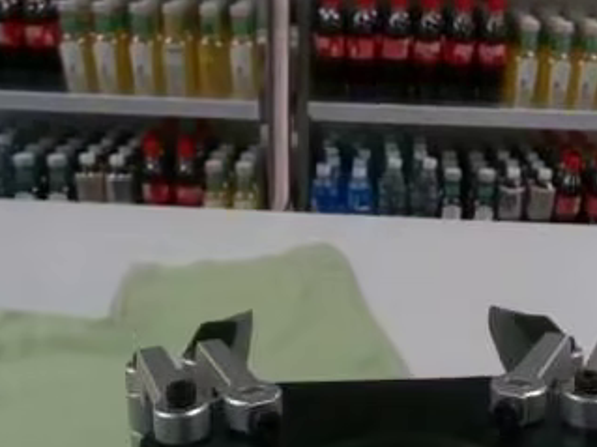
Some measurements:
far object the point at <377, 161> vs the shirt @ <8, 388> ... The point at <377, 161>.
the point at <545, 57> range from camera ... 125 cm.
Distance (the point at <317, 36>, the point at <377, 161>) ... 35 cm.
depth at the point at <354, 53> ... 131 cm.
